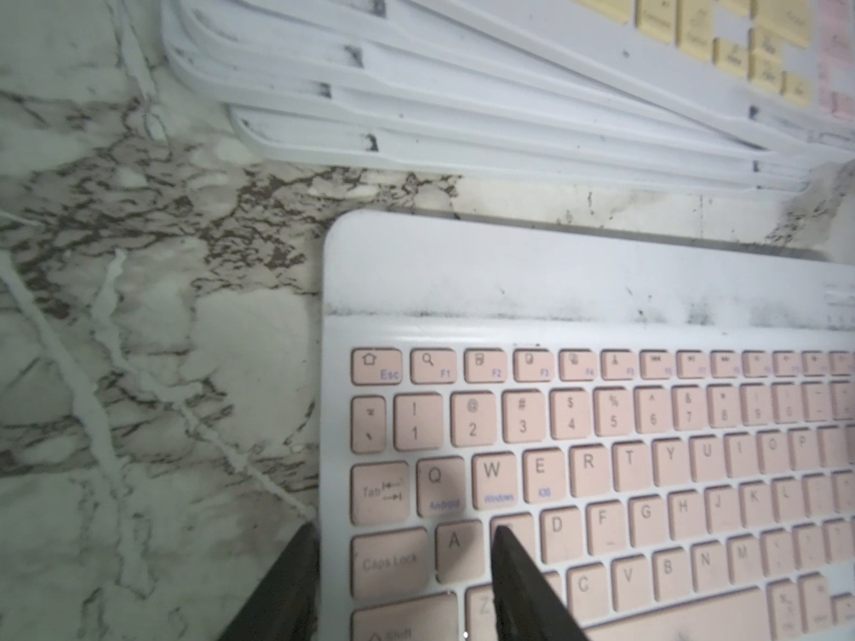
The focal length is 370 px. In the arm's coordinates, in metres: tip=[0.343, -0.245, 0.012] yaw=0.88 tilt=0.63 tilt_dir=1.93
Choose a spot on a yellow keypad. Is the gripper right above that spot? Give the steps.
Yellow keypad: pixel (700, 39)
Going straight down, the gripper lands at: (399, 541)
Offset right in the picture ≈ 0.097 m
Offset up in the picture ≈ 0.140 m
Picture right, in the arm's axes = (cos(yaw), sin(yaw)) = (cos(0.88), sin(0.88)) = (0.637, 0.771)
Picture up, in the arm's axes = (-sin(yaw), cos(yaw)) = (-0.771, 0.637)
Move = offset right * picture right + offset up * picture up = 0.097 * (0.637, 0.771) + 0.140 * (-0.771, 0.637) = (-0.046, 0.164) m
Goal = tip + move = (0.343, -0.245) + (-0.046, 0.164) = (0.297, -0.081) m
Distance to move = sqrt((-0.046)^2 + 0.164^2) = 0.170 m
Lined up (within 0.02 m)? 0.170 >= 0.02, so no
